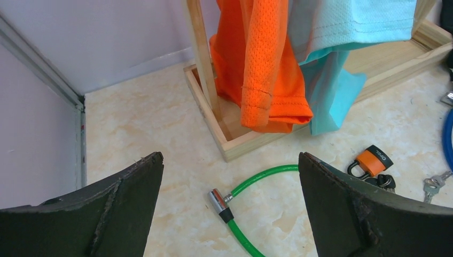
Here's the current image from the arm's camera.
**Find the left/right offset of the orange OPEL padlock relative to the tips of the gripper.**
Right by 0.248 m

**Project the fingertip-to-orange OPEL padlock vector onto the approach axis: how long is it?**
0.132 m

